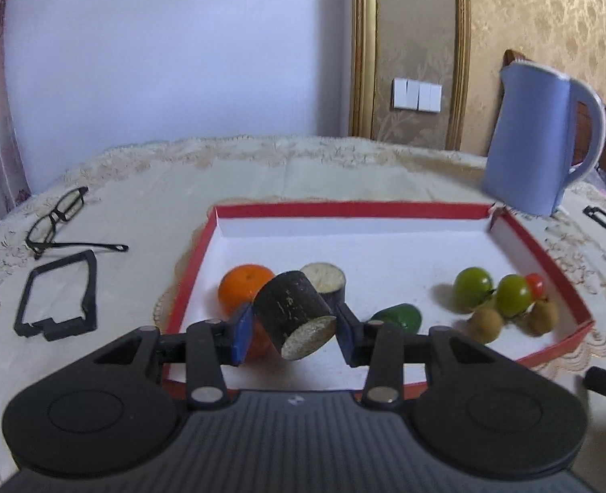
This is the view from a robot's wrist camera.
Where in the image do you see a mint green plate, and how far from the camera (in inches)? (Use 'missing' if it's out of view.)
missing
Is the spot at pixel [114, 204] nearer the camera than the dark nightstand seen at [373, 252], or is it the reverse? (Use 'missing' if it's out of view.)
missing
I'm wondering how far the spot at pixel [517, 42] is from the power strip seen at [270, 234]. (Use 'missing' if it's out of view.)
missing
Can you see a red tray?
yes
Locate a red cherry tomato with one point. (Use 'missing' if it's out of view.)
[536, 284]
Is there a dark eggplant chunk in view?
yes
